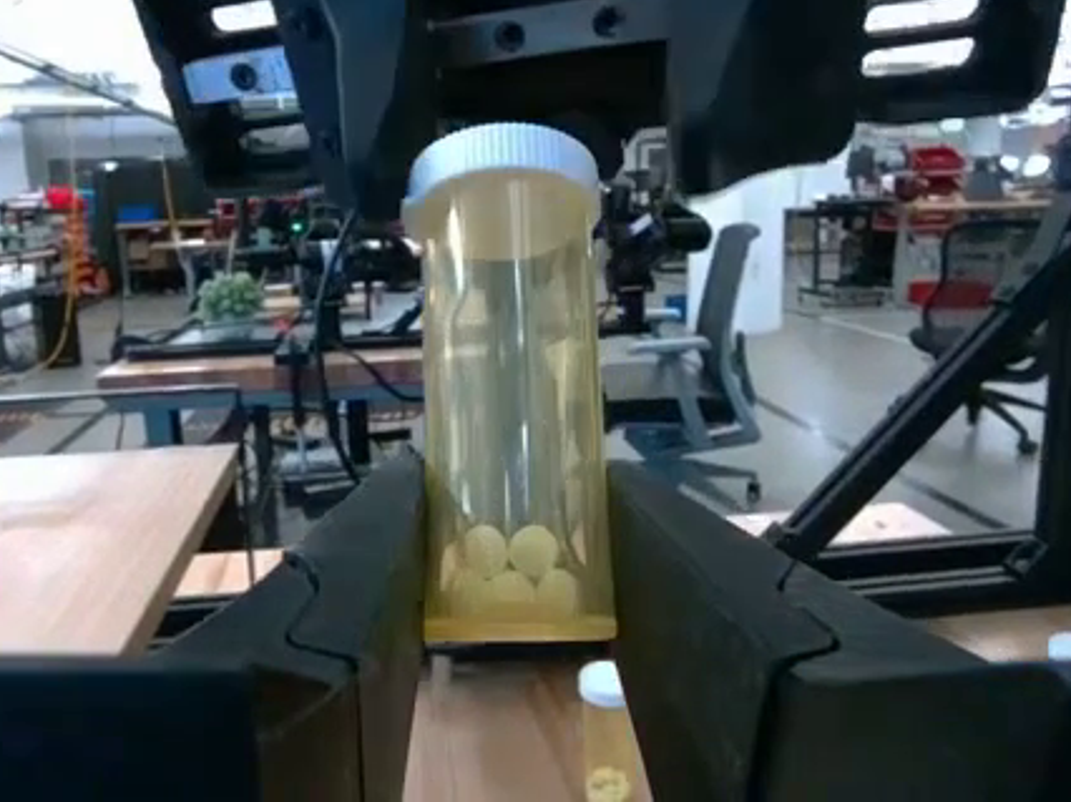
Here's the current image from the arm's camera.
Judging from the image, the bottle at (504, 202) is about 72 mm long.
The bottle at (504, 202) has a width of 24 mm.
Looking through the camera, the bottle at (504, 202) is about 117 mm away.
